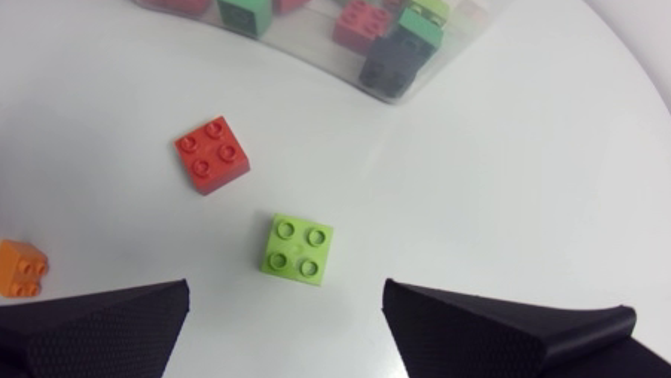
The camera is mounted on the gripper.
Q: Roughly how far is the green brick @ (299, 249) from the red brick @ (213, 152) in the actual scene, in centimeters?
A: about 6.9cm
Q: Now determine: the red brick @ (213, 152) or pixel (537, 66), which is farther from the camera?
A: pixel (537, 66)
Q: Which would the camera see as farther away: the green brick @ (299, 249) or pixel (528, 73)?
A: pixel (528, 73)
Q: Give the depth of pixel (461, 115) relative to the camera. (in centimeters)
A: about 23.2cm
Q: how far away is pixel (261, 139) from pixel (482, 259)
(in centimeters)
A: about 16.3cm
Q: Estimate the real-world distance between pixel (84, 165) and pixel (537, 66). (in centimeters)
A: about 38.5cm
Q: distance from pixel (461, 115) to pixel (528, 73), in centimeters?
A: about 10.6cm
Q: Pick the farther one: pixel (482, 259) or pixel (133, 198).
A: pixel (482, 259)
